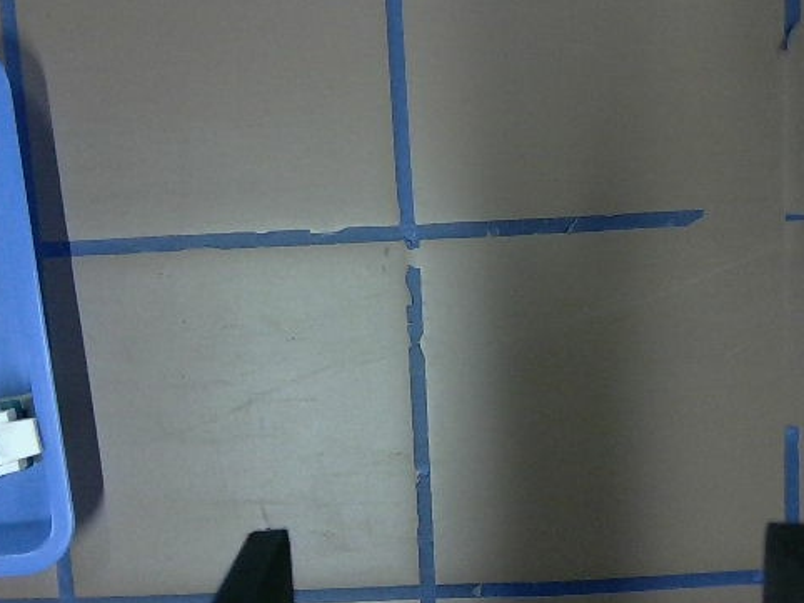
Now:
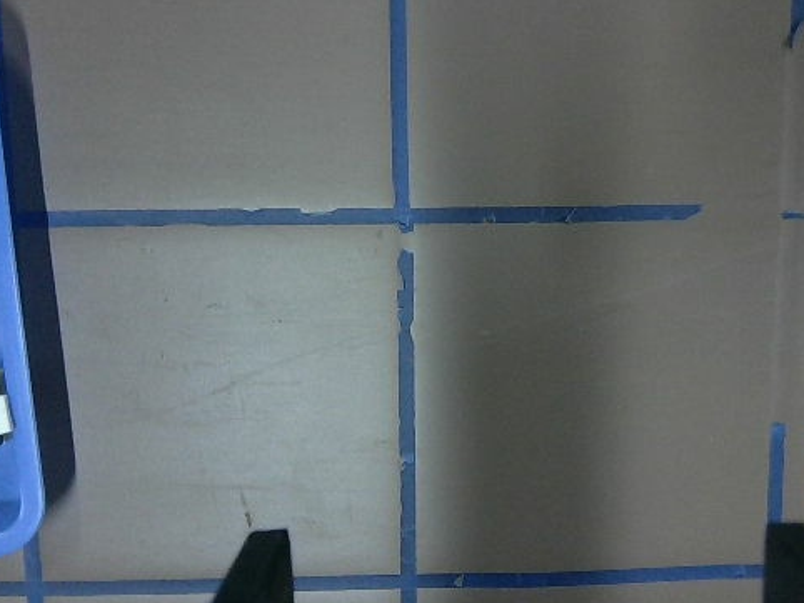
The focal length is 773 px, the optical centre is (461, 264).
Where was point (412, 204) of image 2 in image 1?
[417, 220]
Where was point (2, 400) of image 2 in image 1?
[31, 423]
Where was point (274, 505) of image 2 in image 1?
[294, 519]
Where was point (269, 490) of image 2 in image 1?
[289, 504]
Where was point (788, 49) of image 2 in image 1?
[783, 51]
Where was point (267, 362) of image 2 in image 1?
[283, 379]
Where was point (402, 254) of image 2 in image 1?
[410, 269]
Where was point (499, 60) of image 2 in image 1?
[496, 77]
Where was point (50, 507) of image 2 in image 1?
[80, 525]
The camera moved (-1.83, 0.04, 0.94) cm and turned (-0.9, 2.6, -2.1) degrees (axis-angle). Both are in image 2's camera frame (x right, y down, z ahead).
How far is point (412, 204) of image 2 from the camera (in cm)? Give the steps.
Same point in image 1: (417, 220)
Lens distortion: small
Corrected for the turn = (417, 220) rotated by (0.9, -2.6, 2.1) degrees = (384, 205)
Disparity in x = 384 - 412 = -28 px
Pixels from centre = 384 - 461 = -77 px
Depth = (focal length * move right - pixels from centre * move ahead) / disparity = (773 * (-1.83) - (-77) * 0.94) / (-28) = (-1414.59 - (-72.38)) / (-28) = -1342.21 / (-28) = 47.9 cm
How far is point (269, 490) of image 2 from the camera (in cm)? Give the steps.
Same point in image 1: (289, 504)
Lens distortion: small
Corrected for the turn = (289, 504) rotated by (0.9, -2.6, 2.1) degrees = (244, 486)
Disparity in x = 244 - 269 = -25 px
Pixels from centre = 244 - 461 = -217 px
Depth = (focal length * move right - pixels from centre * move ahead) / disparity = (773 * (-1.83) - (-217) * 0.94) / (-25) = (-1414.59 - (-203.98)) / (-25) = -1210.61 / (-25) = 48.4 cm
